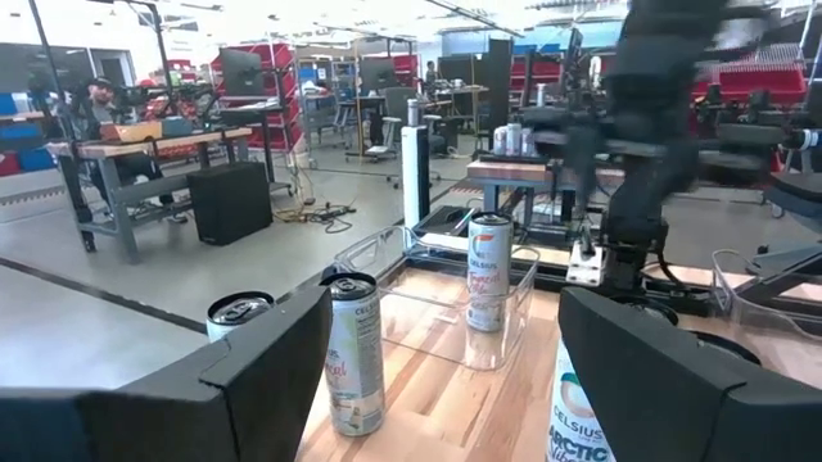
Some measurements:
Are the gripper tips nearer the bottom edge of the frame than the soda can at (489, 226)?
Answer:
yes
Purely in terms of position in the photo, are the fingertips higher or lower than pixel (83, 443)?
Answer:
higher
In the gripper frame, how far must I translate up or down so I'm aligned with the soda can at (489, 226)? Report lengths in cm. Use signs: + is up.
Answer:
-10.0
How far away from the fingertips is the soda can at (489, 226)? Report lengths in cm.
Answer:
38.0
